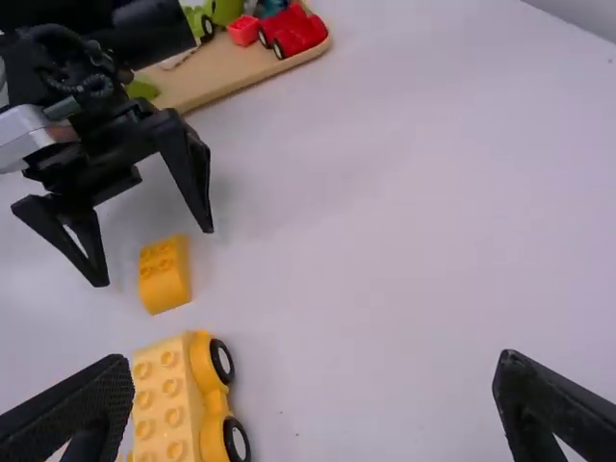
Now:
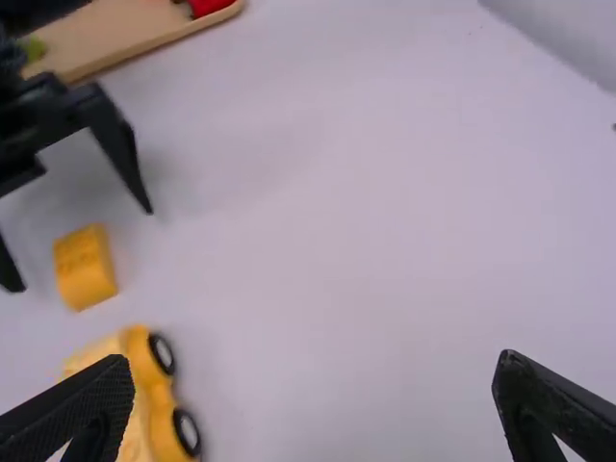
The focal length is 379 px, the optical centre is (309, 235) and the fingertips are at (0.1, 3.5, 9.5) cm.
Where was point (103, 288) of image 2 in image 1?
[177, 294]
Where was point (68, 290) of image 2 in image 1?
[146, 292]
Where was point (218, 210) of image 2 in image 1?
[287, 228]
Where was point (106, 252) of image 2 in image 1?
[184, 261]
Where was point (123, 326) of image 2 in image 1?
[188, 331]
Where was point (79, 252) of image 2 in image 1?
[160, 258]
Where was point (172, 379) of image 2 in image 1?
[229, 388]
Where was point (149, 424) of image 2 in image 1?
[199, 429]
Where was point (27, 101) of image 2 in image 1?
[117, 124]
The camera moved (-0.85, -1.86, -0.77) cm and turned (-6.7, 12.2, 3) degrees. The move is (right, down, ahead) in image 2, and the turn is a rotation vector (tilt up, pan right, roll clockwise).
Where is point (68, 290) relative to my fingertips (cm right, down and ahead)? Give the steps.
In image 1: (146, 292)
Lens distortion: small
Corrected for the turn = (146, 292) rotated by (6.7, -12.2, -3) degrees = (45, 263)
Disparity in y = 263 - 290 = -27 px
Pixels from centre = 263 - 235 = 28 px
Depth = (focal length * move down - pixels from centre * move ahead) / disparity = (379 * (-1.86) - 28 * (-0.77)) / (-27) = (-704.94 - (-21.56)) / (-27) = -683.38 / (-27) = 25.3 cm
Right of the camera ~ -16.3 cm
Down from the camera ~ 3.7 cm
From the fingertips = (right, down, depth) - fingertips = (-16.3, 3.7, 25.3) - (0.1, 3.5, 9.5) = (-16.4, 0.2, 15.8) cm
Is that point where the fingertips would close? no
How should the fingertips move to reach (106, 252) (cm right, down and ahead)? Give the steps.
In image 1: (184, 261)
Lens distortion: small
Corrected for the turn = (184, 261) rotated by (6.7, -12.2, -3) degrees = (87, 226)
Disparity in y = 226 - 252 = -26 px
Pixels from centre = 226 - 235 = -9 px
Depth = (focal length * move down - pixels from centre * move ahead) / disparity = (379 * (-1.86) - (-9) * (-0.77)) / (-26) = (-704.94 - 6.93) / (-26) = -711.87 / (-26) = 27.4 cm
Right of the camera = (x - centre x) * depth / focal length = (106 - 309) * 27.4 / 379 = -14.7 cm
Down from the camera = (y - centre y) * depth / focal length = (252 - 235) * 27.4 / 379 = 1.2 cm
From the fingertips = (right, down, depth) - fingertips = (-14.7, 1.2, 27.4) - (0.1, 3.5, 9.5) = (-14.8, -2.3, 17.9) cm
Is that point where the fingertips would close? no
